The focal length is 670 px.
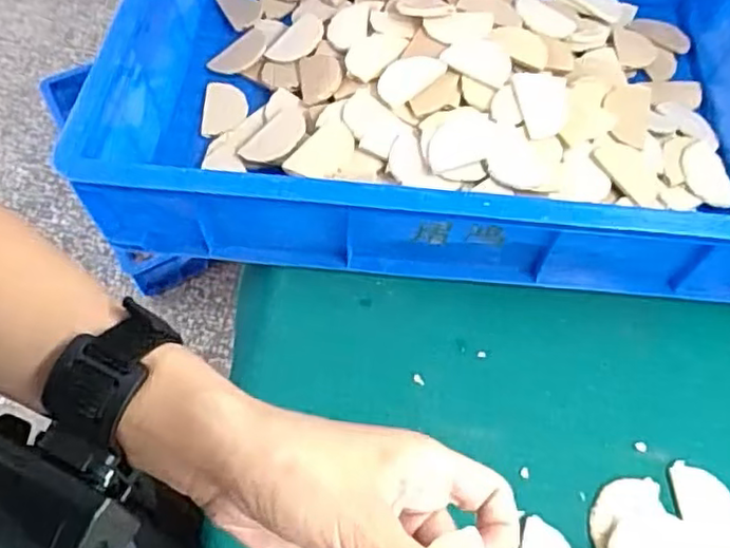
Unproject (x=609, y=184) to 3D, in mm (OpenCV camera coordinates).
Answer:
(224, -83, 610)

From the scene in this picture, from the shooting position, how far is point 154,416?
273 mm

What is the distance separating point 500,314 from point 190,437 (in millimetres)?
357

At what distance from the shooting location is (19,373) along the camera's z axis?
294 millimetres

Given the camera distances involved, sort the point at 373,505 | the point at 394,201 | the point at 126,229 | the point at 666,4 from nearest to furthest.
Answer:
the point at 373,505, the point at 394,201, the point at 126,229, the point at 666,4

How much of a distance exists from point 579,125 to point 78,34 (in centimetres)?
160.6

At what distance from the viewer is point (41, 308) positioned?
0.294 m

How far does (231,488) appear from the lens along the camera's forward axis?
25.9cm

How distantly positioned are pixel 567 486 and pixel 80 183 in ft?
1.385

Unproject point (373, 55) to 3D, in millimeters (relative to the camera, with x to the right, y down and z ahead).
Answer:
(8, -217, 653)

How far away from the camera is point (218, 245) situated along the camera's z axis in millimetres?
582

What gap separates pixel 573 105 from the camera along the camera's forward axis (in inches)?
24.17

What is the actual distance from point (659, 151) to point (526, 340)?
0.759 ft

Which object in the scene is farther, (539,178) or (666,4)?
(666,4)

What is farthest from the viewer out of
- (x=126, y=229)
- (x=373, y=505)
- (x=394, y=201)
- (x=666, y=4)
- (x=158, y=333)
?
(x=666, y=4)

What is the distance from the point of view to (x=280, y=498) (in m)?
0.251

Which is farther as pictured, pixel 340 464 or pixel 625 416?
pixel 625 416

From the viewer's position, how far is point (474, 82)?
0.626 meters

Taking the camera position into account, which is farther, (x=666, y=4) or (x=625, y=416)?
(x=666, y=4)

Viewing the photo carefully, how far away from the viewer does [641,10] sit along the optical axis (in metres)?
0.758

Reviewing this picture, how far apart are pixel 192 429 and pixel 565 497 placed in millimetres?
336

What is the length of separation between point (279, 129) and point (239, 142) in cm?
4.0

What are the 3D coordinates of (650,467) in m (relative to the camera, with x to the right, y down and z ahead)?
(0.214, 0.143, 0.516)
